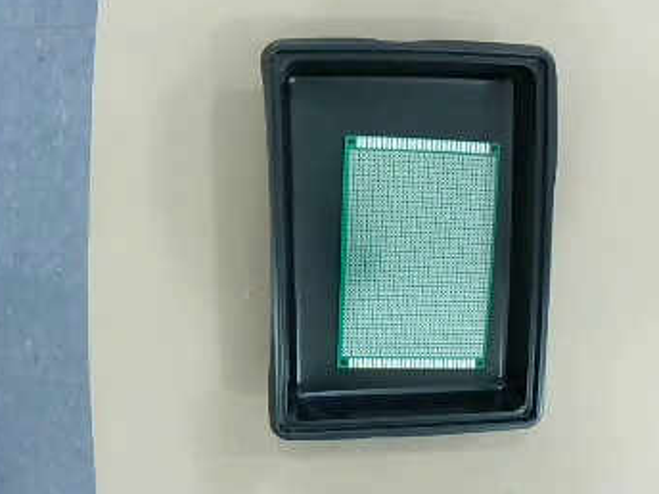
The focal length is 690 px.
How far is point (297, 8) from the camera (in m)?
0.321
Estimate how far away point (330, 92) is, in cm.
32.8
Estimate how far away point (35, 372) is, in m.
1.258
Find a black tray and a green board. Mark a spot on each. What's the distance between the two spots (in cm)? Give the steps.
Black tray: pixel (330, 89), depth ≈ 32.7 cm
Green board: pixel (418, 221), depth ≈ 34.5 cm
Difference in the image plane ≈ 7.8 cm
Depth difference = 34.5 - 32.7 = 1.8 cm
Distance = √(difference in the image plane² + depth difference²) = √(7.8² + 1.8²) = 8.0 cm
